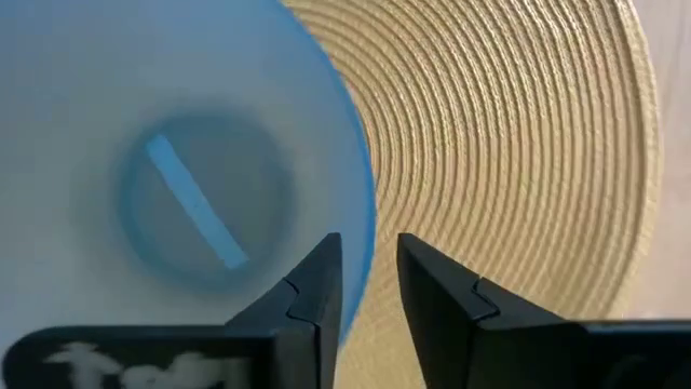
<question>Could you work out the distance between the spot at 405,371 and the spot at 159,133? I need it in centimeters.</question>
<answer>roughly 17.2cm</answer>
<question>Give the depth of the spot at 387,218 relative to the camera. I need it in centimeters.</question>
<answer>The camera is 17.4cm from the spot at 387,218.</answer>
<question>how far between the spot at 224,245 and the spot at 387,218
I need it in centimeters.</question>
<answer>Roughly 8.3cm.</answer>
